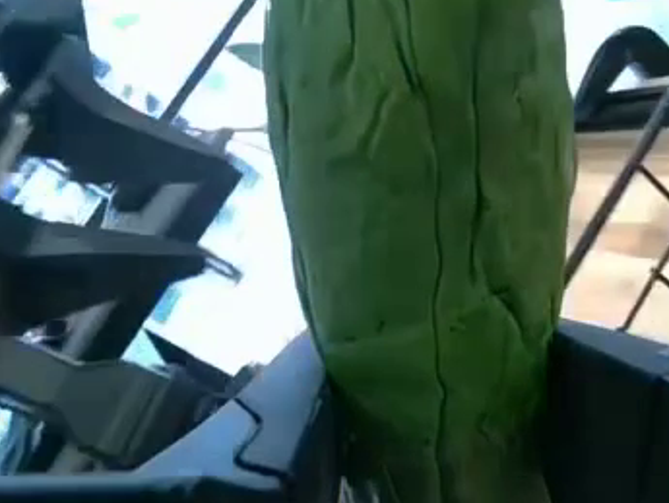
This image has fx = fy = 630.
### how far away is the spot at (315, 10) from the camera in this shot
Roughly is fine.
Approximately 7 cm

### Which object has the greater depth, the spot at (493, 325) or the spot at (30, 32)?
The spot at (30, 32)

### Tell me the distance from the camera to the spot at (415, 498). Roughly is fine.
Approximately 9 cm

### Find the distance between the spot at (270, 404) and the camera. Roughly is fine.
Approximately 7 cm

